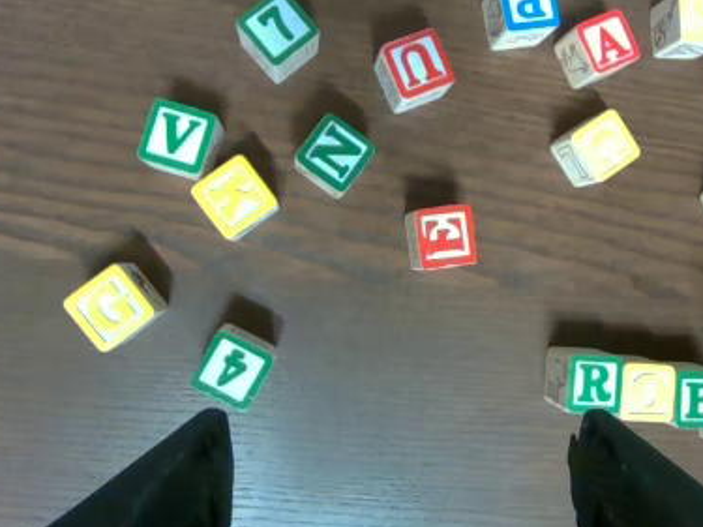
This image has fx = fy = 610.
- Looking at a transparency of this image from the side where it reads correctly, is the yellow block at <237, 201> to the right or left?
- left
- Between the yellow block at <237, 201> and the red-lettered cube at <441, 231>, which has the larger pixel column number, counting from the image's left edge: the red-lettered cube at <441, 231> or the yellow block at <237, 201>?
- the red-lettered cube
